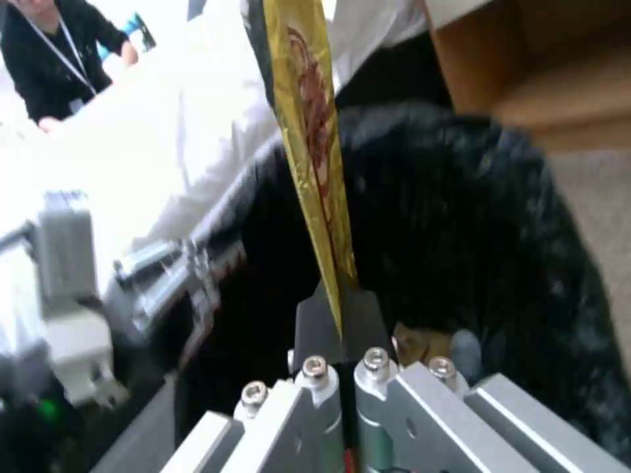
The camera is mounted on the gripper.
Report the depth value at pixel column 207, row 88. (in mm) 578 mm.
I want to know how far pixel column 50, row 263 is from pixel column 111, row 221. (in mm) 378 mm.
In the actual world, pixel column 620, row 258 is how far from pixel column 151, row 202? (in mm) 711 mm.
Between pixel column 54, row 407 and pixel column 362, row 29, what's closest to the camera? Pixel column 54, row 407.
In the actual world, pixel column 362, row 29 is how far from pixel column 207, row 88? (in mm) 315 mm.
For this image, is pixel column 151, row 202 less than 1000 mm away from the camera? Yes.
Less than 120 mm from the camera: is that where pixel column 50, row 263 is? No.
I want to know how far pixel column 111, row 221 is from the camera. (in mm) 507 mm.
